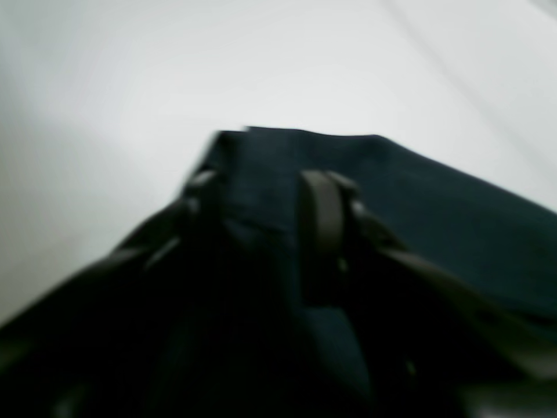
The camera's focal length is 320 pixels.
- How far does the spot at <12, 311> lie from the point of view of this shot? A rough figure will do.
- 122 millimetres
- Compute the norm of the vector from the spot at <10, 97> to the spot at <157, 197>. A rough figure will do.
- 96 millimetres
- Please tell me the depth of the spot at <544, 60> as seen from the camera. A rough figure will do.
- 277 millimetres
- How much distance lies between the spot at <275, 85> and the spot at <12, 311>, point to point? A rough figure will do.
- 178 millimetres
